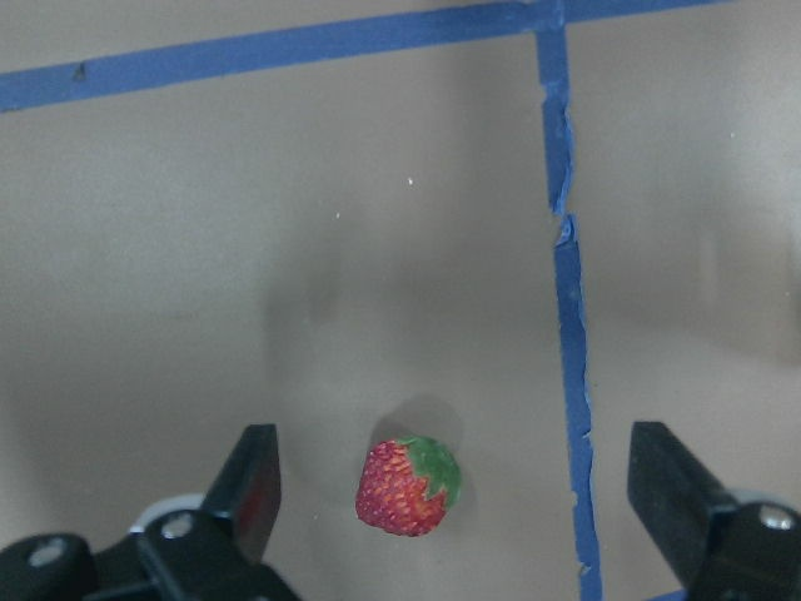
**My fingers vs the dark-red strawberry at x=409, y=482: how far apart, left to right (millimeters)? No need to be exact. Digits only. Positive means left.**
12

**By how much should the gripper move forward to bring its tips level with the dark-red strawberry at x=409, y=482 (millimeters)? No need to be exact. Digits only.**
21

